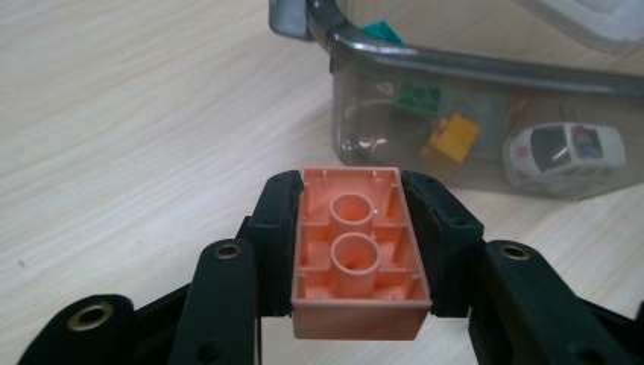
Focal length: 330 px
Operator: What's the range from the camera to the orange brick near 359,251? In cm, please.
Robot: 8.9 cm.
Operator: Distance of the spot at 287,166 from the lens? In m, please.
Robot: 0.238 m.
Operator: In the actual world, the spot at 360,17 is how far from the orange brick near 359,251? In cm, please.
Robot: 27.5 cm.
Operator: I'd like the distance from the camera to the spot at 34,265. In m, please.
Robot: 0.203 m.
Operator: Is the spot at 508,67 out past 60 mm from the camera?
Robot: Yes.
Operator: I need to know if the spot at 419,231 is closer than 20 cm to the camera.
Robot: Yes.
